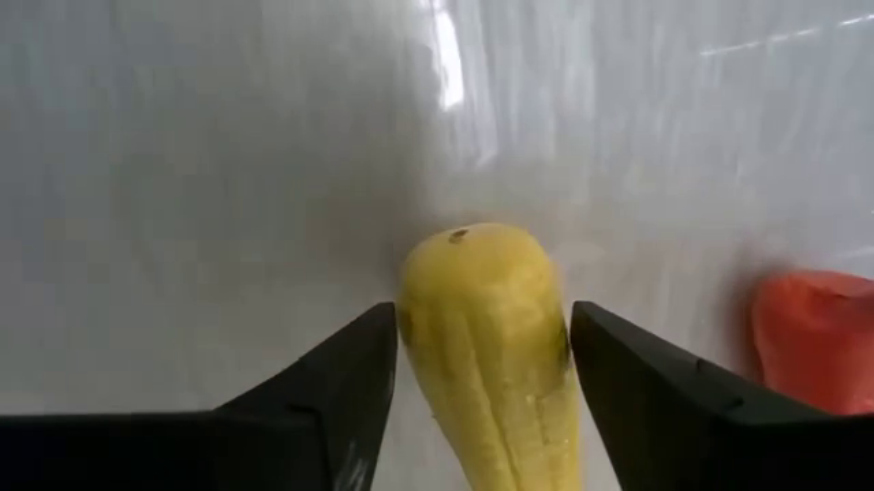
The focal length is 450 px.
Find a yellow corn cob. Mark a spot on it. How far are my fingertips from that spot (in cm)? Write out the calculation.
Where the fingertips would meet: at (484, 325), depth ~ 10.9 cm
Yellow corn cob: at (481, 319), depth ~ 9.3 cm
Forward = object depth - fingertip depth = 9.3 - 10.9 = -1.6 cm
Right of the fingertips ~ -0.2 cm
Down from the fingertips ~ -0.4 cm
Total distance = sqrt(forward**2 + right**2 + down**2) = sqrt((-1.6)**2 + (-0.2)**2 + (-0.4)**2) = 1.7 cm
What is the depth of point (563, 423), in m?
0.105
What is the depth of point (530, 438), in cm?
10.1
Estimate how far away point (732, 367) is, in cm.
15.1
